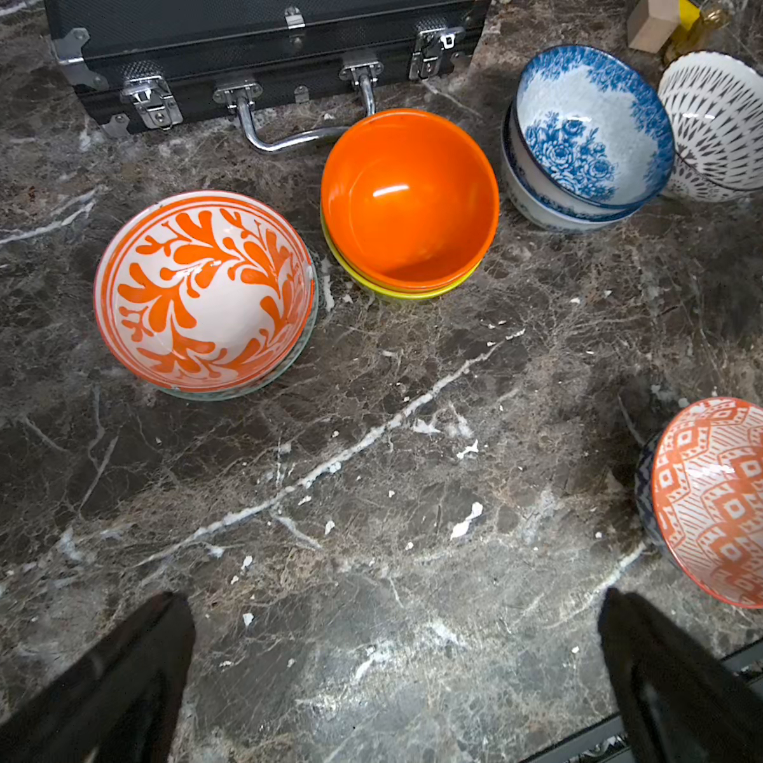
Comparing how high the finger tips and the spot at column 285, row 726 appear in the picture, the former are higher.
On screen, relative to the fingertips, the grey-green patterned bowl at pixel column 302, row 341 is higher.
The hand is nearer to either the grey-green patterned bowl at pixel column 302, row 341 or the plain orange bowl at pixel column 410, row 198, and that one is the grey-green patterned bowl.
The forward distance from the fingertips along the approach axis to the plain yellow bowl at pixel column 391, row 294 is 19.2 cm.
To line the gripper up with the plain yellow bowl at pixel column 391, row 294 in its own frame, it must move 0.8 cm up.
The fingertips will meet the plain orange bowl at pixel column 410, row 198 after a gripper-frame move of 1.1 cm right, 5.3 cm up and 25.6 cm forward.
